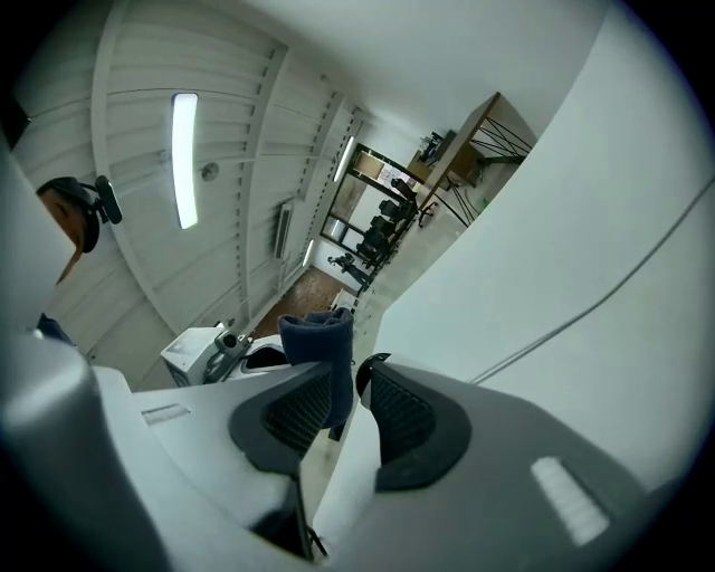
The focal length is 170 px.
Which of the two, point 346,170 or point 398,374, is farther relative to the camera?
point 346,170

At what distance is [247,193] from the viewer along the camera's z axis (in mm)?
2028

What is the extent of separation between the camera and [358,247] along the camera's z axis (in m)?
4.693

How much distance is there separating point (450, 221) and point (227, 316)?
486.8 cm

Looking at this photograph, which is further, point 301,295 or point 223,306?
point 301,295

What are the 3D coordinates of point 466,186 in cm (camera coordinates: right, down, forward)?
(173.2, -146.4, 212.7)

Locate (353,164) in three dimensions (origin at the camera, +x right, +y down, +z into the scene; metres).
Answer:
(-0.013, -3.091, 3.990)

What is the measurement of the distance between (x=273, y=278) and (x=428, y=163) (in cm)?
454.9

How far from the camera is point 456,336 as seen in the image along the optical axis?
8.58 inches

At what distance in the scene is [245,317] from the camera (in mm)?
4189

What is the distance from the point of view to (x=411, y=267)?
2.941m

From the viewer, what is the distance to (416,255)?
3.048 m

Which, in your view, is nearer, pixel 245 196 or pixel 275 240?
pixel 245 196

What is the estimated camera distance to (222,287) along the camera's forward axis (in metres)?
2.799

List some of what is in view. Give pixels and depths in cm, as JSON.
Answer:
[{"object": "cloth", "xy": [317, 339], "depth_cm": 11.2}]

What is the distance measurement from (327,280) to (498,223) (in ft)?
15.428

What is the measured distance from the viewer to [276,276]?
179.37 inches

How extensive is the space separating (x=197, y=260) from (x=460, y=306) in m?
2.953
